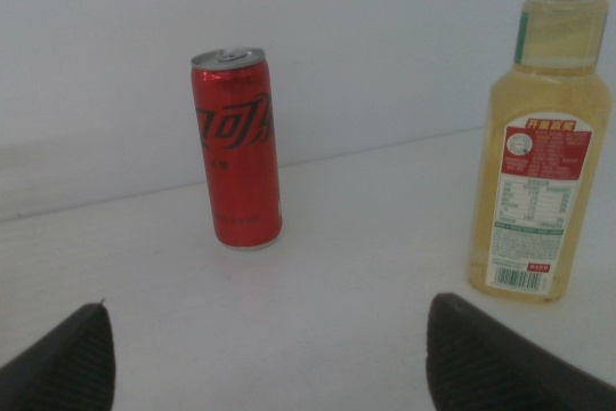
- distance the can at column 237, row 150 and the bottle at column 539, row 160
(A) 120 mm
(B) 77 mm
(C) 49 mm
(D) 186 mm
- (D) 186 mm
- Estimate the physical length of the can from the picture.
(A) 149 mm
(B) 72 mm
(C) 312 mm
- (A) 149 mm
- Looking at the picture, what's the actual width of the can?
(A) 27 mm
(B) 100 mm
(C) 52 mm
- (C) 52 mm
- Pick the farther one: the can or the bottle.
(A) the can
(B) the bottle
- (A) the can
